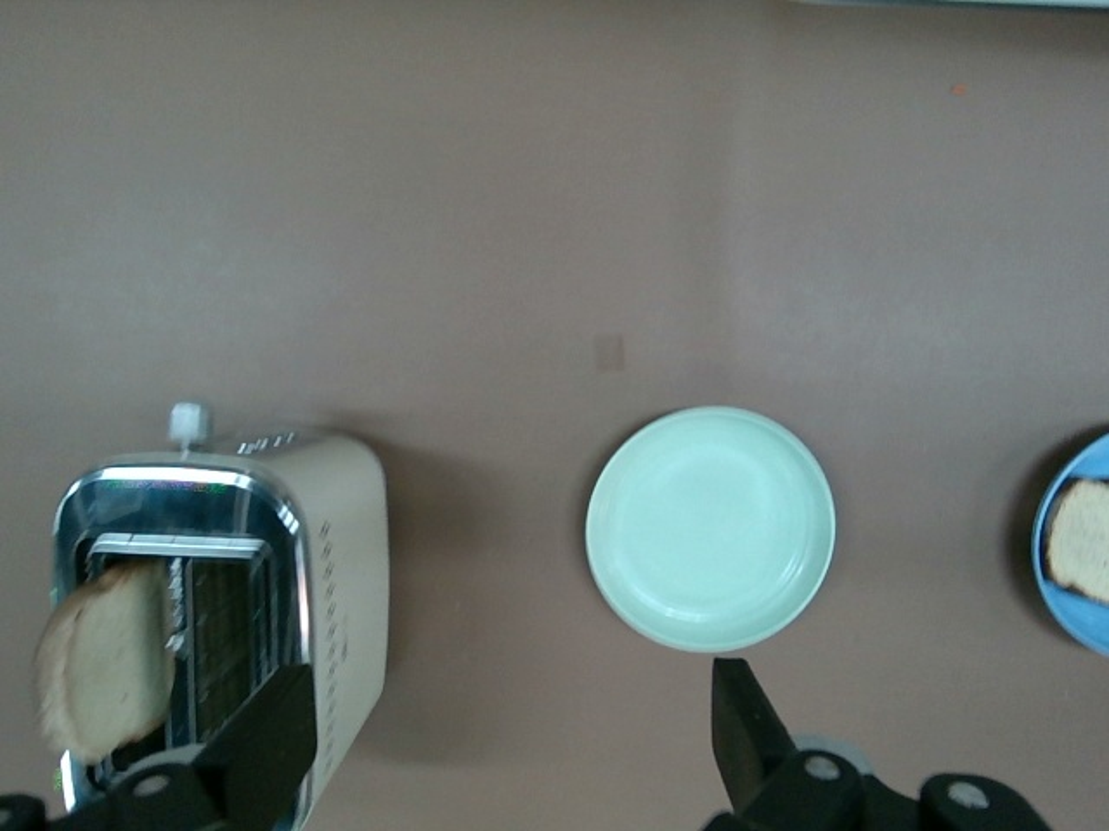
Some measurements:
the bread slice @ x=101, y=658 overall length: 10 centimetres
